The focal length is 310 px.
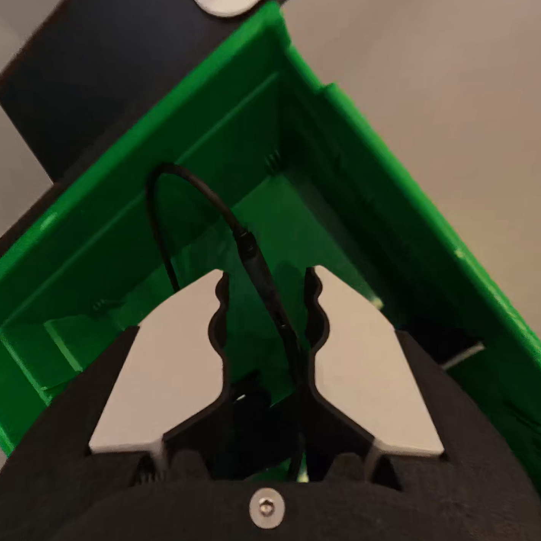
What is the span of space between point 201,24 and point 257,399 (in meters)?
0.257

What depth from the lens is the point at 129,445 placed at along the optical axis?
59 millimetres

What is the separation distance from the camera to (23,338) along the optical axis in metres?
0.176

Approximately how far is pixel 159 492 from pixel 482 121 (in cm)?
23.6

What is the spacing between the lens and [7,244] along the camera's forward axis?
0.853 ft

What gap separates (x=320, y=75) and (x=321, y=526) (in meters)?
0.232

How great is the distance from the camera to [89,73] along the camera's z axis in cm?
24.0

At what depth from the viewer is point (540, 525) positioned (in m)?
0.048

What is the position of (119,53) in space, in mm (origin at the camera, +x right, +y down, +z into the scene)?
(-110, -155, 234)

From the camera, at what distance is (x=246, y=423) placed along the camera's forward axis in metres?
0.186

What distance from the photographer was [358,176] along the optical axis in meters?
0.134

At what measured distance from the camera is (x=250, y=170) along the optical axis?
7.59 inches

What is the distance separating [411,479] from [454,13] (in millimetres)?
245

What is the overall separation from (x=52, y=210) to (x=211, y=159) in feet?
0.243

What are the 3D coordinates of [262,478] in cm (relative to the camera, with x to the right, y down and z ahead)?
(-0.6, 14.4, 20.0)

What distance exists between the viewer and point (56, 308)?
0.617ft

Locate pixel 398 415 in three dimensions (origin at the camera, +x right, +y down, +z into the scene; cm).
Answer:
(2.8, 3.3, 6.6)
